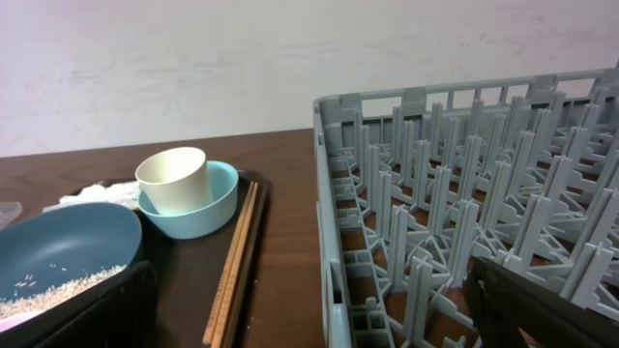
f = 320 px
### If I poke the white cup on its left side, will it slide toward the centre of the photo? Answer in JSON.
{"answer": "yes"}

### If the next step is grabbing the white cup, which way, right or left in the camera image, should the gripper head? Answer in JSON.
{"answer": "left"}

